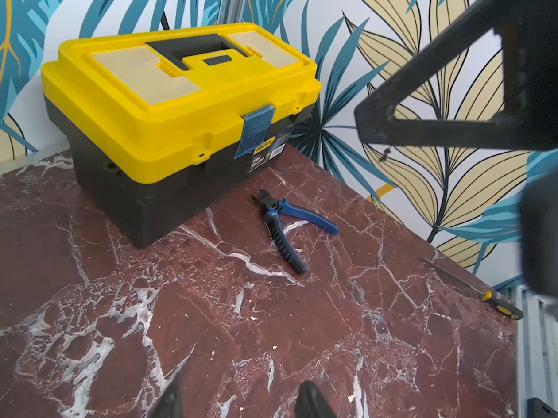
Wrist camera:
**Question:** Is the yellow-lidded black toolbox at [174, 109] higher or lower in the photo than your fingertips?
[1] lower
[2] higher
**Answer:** [2] higher

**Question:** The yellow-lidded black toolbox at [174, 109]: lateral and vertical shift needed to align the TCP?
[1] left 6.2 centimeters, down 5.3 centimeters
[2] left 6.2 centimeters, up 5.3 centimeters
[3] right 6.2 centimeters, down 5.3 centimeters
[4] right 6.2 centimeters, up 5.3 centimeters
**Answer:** [2] left 6.2 centimeters, up 5.3 centimeters

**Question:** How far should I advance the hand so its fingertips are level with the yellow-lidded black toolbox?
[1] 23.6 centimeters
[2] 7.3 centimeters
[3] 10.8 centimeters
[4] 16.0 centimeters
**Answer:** [1] 23.6 centimeters

